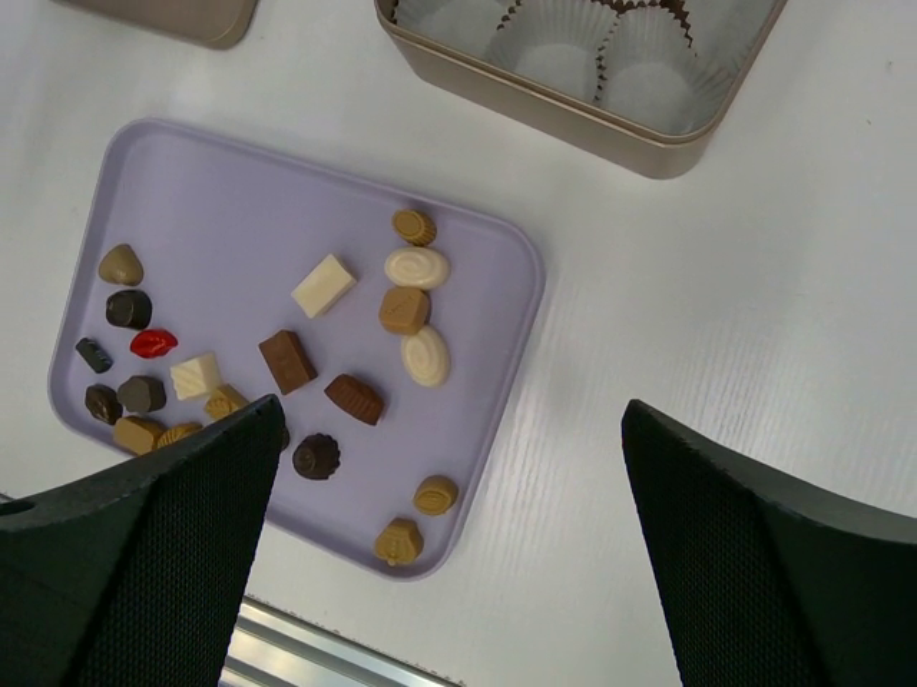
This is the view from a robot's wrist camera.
Test: the cream square near (330, 279) width greater than 3.8 centimetres? Yes or no?

No

How far back from the lens is the tray near (227, 221) (cm)?

About 36.6 centimetres from the camera.

